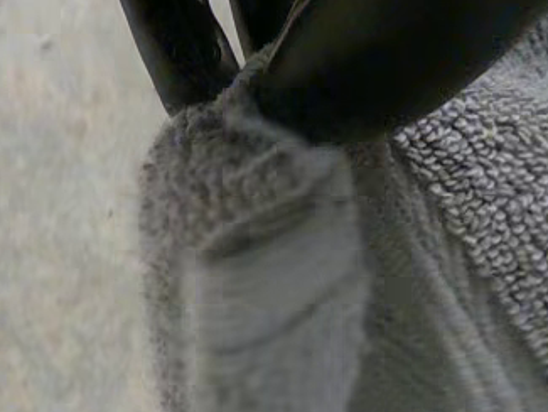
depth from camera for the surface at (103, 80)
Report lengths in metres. 0.64
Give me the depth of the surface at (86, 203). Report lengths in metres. 0.63
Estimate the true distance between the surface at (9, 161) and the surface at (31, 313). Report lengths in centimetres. 14
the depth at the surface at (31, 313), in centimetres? 61
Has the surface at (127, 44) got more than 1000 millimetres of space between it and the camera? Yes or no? no
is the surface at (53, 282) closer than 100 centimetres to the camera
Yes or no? yes
